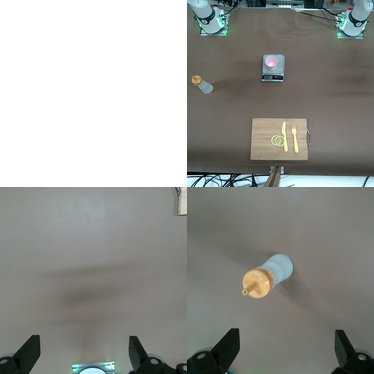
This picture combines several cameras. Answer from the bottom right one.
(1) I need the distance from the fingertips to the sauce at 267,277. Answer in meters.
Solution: The fingertips are 0.145 m from the sauce at 267,277.
